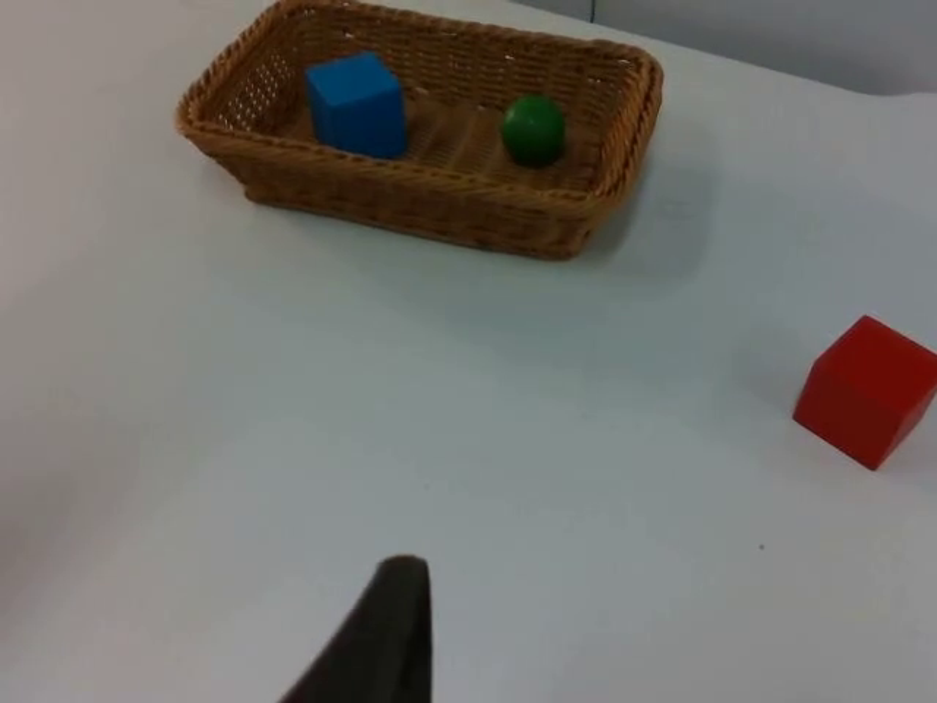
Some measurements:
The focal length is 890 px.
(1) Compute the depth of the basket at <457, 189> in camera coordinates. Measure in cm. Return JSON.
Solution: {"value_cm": 51.5}
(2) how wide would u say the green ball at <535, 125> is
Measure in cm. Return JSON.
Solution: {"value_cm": 4.1}
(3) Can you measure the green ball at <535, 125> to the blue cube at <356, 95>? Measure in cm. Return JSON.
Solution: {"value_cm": 11.6}
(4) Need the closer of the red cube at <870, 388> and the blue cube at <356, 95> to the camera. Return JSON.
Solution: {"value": "red cube"}
